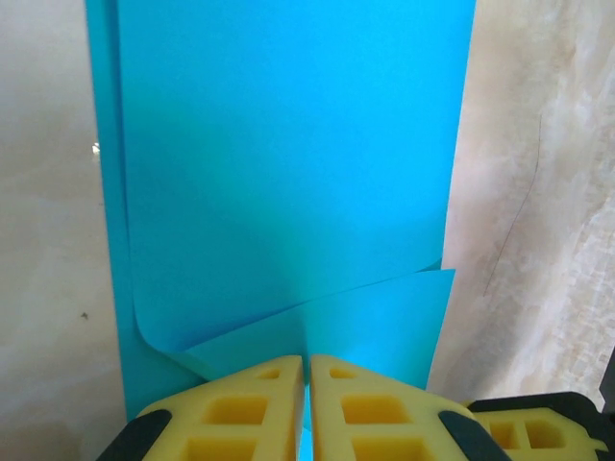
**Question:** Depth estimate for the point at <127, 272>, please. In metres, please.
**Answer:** 0.063 metres

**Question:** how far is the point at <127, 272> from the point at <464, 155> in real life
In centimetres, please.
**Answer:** 10.3 centimetres

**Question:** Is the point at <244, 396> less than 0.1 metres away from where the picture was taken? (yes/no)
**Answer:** yes

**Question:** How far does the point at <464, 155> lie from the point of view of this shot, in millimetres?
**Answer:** 119 millimetres

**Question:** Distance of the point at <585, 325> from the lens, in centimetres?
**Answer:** 27.2 centimetres

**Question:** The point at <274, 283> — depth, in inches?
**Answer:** 3.3 inches

